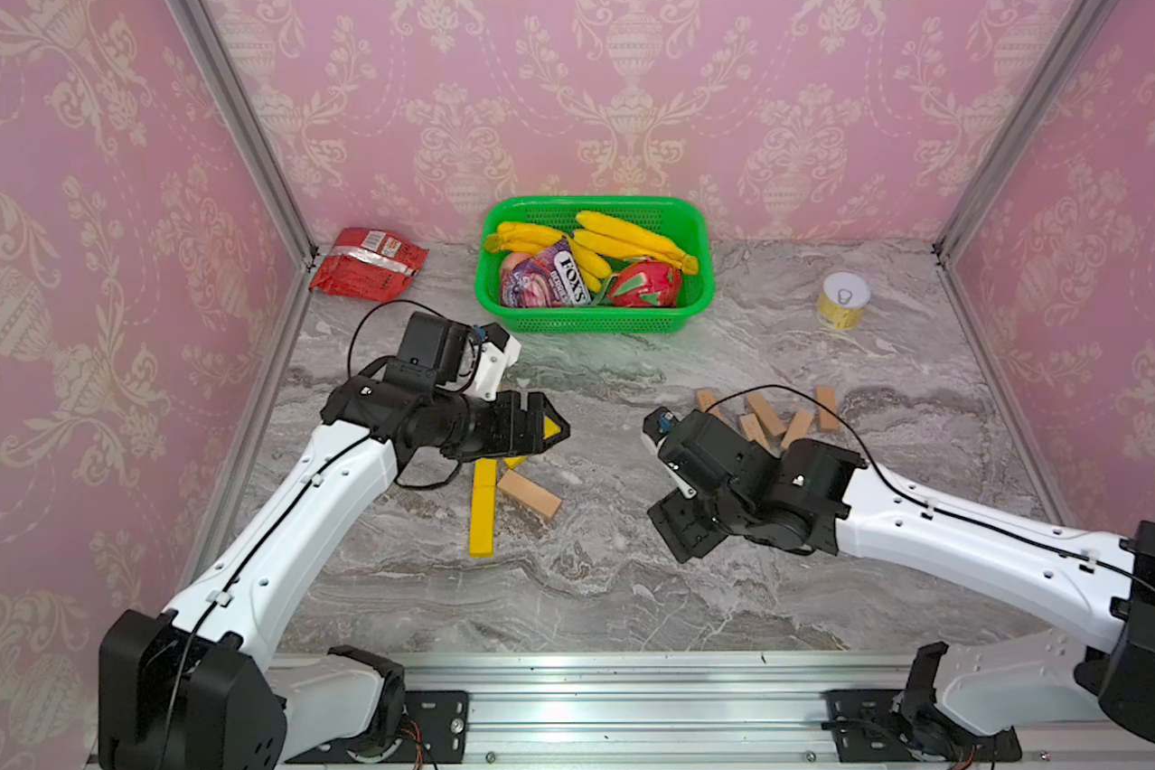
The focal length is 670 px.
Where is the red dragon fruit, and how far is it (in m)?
(653, 285), 1.059 m
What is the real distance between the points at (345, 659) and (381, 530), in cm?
24.7
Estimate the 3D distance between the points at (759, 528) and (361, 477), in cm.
32.3
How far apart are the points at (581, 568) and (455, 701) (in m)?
0.209
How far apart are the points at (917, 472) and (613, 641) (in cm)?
48.8
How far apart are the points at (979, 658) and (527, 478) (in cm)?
55.7
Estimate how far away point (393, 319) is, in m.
1.133
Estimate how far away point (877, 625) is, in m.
0.828
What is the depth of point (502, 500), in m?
0.926
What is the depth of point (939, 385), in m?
1.047
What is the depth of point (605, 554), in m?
0.879
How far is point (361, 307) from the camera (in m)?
1.146
